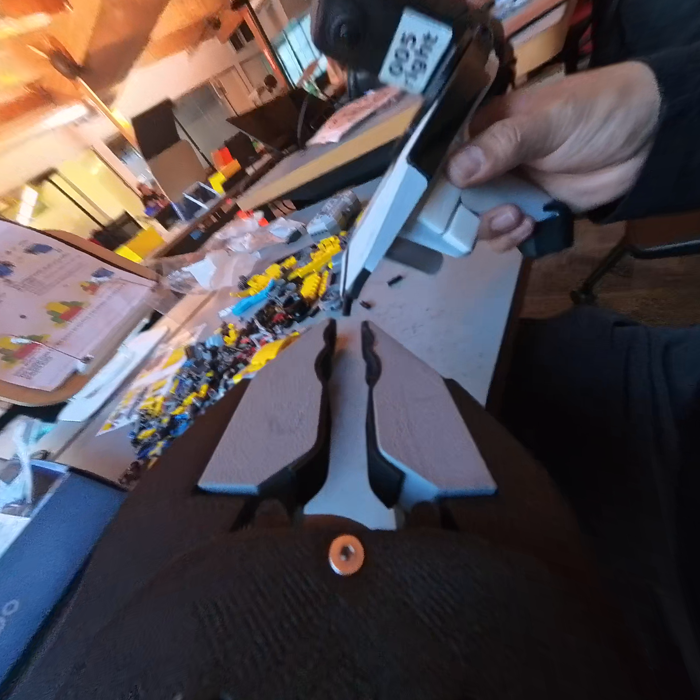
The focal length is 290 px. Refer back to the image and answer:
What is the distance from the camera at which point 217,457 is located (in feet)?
0.230

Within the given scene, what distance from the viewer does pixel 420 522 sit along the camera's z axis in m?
0.057

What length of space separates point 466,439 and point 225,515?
0.058 meters

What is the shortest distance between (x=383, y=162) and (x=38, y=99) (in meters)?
7.152

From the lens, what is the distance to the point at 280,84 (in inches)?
190.57

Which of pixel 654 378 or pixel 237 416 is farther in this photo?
pixel 654 378

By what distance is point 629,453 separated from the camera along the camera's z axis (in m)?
0.195

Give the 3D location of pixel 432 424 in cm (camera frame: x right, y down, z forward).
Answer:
(2.2, 2.0, 7.9)

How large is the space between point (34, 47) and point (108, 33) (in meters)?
0.978

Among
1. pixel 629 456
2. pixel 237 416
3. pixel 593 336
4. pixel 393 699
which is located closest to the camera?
pixel 393 699

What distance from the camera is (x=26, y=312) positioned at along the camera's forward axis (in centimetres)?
44.9

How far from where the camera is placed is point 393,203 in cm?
13.7

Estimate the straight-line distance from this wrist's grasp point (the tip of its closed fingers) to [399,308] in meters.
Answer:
0.131

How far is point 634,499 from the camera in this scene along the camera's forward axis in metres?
0.178

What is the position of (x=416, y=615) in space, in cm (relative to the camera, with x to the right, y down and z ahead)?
(1.0, 3.9, 4.3)

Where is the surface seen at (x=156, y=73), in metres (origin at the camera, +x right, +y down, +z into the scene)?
(-3.225, -4.609, 4.888)

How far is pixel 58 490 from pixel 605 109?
43.7 centimetres

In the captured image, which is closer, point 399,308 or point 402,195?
point 402,195

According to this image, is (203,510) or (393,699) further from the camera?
(203,510)

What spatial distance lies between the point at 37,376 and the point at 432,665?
1.893 feet

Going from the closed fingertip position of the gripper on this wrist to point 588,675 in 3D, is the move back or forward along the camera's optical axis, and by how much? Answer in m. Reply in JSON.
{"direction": "back", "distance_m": 0.114}

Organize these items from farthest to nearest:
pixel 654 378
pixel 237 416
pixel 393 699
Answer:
pixel 654 378 → pixel 237 416 → pixel 393 699

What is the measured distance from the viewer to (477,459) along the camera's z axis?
7.0cm

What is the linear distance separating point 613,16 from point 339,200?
71.6 cm

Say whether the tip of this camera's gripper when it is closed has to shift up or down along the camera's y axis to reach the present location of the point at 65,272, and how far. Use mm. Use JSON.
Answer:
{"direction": "up", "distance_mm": 121}

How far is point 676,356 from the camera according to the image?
219 mm

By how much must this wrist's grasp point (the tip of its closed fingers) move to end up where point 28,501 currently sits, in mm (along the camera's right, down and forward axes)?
(-329, 170, 149)
